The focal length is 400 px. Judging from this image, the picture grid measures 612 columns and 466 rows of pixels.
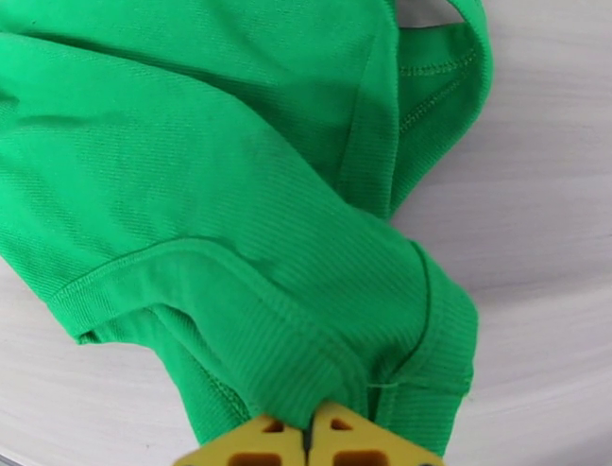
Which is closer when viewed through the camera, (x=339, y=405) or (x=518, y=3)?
(x=339, y=405)

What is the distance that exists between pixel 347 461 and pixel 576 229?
146 millimetres

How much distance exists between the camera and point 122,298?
158 millimetres

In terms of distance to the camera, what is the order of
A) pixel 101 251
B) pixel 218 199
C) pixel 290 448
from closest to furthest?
1. pixel 290 448
2. pixel 218 199
3. pixel 101 251

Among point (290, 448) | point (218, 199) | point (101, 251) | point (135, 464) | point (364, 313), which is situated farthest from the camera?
point (135, 464)

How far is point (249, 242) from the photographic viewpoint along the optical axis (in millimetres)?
125

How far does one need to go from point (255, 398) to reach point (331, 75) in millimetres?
122

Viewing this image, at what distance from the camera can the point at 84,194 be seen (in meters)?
0.158

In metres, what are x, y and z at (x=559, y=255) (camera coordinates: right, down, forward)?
(0.113, 0.011, 0.150)

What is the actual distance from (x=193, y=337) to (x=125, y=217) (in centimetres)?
5.8

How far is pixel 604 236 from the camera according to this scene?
0.146 metres

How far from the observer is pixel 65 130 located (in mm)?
158

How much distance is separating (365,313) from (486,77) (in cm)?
10.7

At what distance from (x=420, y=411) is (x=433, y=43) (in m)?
0.136

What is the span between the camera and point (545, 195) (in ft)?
0.488

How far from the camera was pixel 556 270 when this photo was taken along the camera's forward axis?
0.151m

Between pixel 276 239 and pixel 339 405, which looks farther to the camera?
pixel 276 239

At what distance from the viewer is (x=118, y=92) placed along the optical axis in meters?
0.155

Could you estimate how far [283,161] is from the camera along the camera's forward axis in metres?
0.137

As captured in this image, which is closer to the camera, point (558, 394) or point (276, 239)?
point (276, 239)

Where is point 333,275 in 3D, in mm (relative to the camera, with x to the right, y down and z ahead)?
(8, 12, 110)

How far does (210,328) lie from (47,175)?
122 millimetres

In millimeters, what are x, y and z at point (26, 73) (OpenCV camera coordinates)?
(-153, -85, 159)
